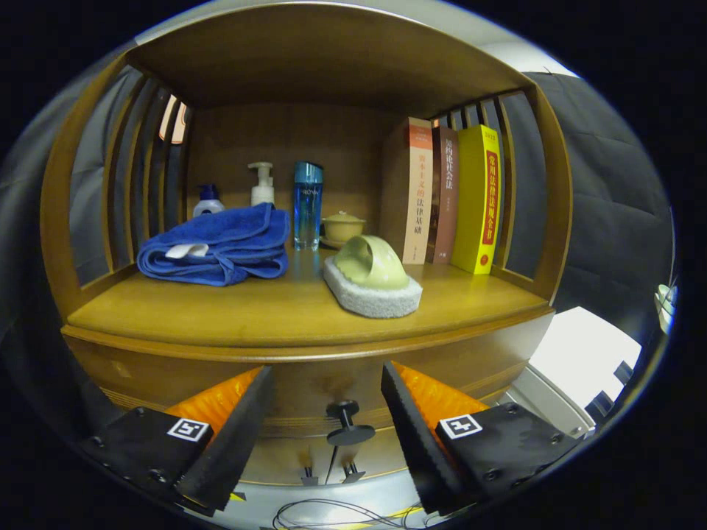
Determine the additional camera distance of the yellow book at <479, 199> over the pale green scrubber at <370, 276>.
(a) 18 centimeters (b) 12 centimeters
b
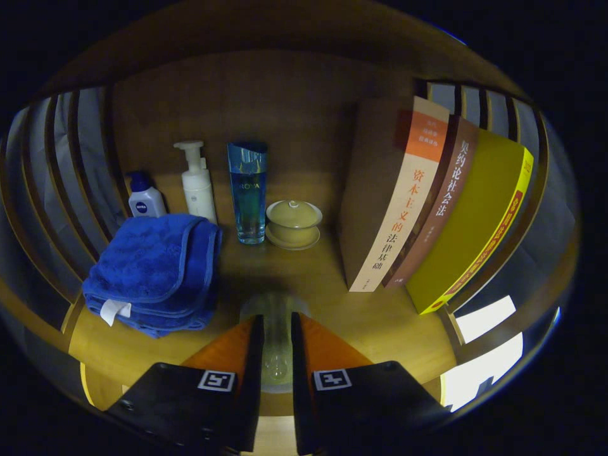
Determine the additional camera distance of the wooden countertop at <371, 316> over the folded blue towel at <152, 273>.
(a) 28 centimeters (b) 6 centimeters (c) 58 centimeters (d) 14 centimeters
b
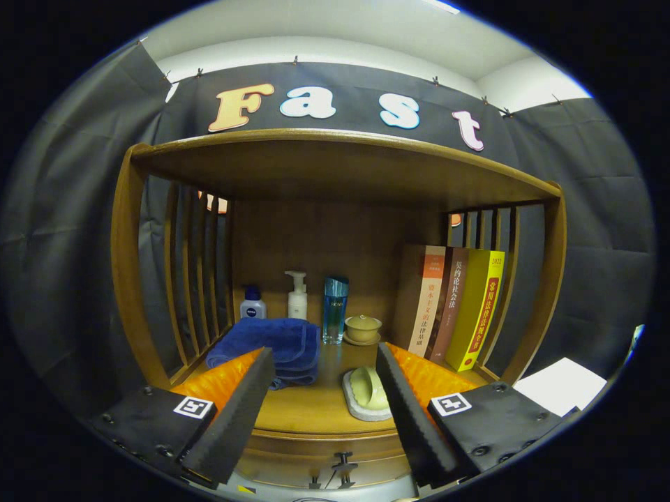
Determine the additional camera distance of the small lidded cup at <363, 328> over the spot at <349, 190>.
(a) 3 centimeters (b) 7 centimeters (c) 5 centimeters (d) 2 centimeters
b
